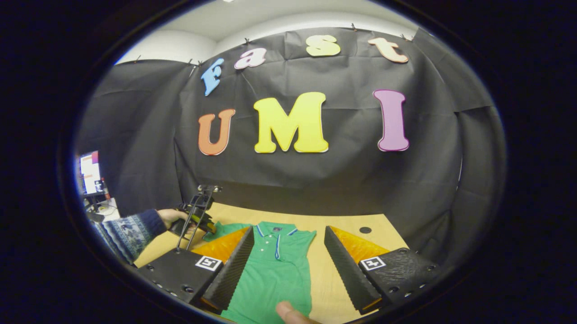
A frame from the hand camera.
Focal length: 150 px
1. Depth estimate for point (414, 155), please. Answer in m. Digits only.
0.476
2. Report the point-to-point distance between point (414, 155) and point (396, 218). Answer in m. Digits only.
0.367
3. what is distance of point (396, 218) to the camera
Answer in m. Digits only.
0.553
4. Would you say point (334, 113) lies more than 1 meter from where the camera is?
no
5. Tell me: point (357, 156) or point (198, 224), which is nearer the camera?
point (198, 224)
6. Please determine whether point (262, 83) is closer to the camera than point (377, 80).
no
